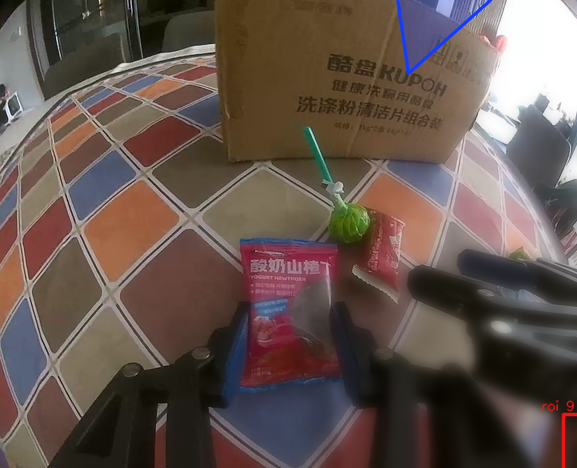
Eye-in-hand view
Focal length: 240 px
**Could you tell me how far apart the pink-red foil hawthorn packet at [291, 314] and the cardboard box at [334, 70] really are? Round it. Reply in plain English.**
The 3D distance between the pink-red foil hawthorn packet at [291, 314] and the cardboard box at [334, 70] comes to 6 inches.

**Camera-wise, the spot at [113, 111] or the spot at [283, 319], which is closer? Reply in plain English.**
Measured from the camera, the closer of the spot at [113, 111] and the spot at [283, 319] is the spot at [283, 319].

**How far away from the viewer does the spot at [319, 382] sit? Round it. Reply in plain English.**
In camera coordinates, the spot at [319, 382] has a depth of 4 inches.

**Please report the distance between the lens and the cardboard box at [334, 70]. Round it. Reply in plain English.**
From the lens, the cardboard box at [334, 70] is about 5 inches away.

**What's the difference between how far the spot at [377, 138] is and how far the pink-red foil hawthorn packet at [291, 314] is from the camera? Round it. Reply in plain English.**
Taking the pink-red foil hawthorn packet at [291, 314] as the reference, the spot at [377, 138] is farther away by 3 inches.

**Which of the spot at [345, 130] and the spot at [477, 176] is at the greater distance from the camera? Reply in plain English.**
Between the spot at [345, 130] and the spot at [477, 176], the object deeper in the scene is the spot at [477, 176].

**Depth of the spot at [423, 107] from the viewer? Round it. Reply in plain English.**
The spot at [423, 107] sits 6 inches from the camera.

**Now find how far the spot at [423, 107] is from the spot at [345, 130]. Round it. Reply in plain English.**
The spot at [345, 130] and the spot at [423, 107] are 3 inches apart.

